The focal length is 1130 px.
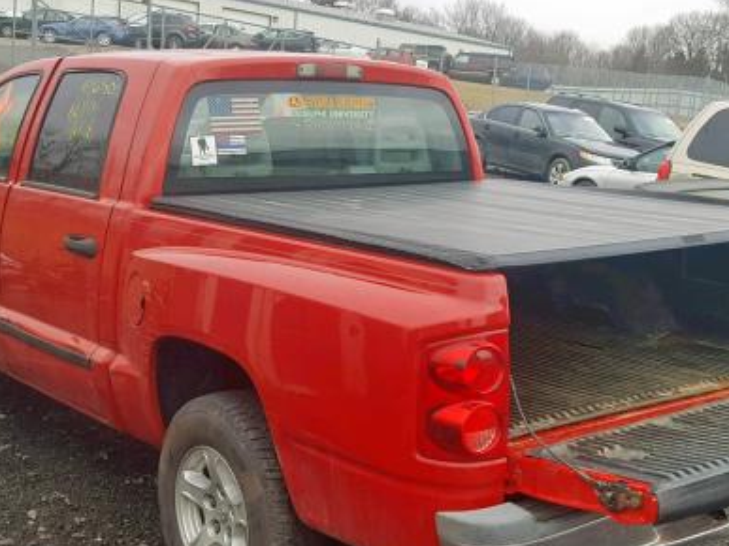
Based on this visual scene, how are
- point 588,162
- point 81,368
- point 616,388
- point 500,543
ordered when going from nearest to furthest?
point 500,543 < point 616,388 < point 81,368 < point 588,162

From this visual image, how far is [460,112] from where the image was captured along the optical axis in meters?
5.60

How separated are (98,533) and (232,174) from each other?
4.96ft

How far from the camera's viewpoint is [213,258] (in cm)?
365

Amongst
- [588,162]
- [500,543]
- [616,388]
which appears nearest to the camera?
[500,543]

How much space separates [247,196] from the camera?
4.40 meters

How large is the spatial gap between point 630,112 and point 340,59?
17252mm

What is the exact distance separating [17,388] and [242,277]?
3.36 m

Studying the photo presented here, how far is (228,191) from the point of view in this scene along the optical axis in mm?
4446

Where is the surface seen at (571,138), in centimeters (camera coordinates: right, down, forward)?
(348, -226, 1901)

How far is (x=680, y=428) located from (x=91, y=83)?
283cm

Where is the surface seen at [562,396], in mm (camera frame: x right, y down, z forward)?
(631, 393, 3574)

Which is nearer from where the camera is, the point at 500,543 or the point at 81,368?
the point at 500,543

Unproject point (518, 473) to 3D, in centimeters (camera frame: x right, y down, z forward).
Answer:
(41, 53, 294)

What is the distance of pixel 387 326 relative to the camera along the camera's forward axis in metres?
2.92

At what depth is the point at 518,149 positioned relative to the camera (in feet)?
63.9

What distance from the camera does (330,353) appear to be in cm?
310

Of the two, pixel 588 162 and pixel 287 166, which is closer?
pixel 287 166

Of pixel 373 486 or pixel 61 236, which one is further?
pixel 61 236

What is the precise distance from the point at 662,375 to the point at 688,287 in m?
0.68

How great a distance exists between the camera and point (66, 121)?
4.83 meters

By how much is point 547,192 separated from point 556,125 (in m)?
14.5

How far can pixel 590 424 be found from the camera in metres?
3.34
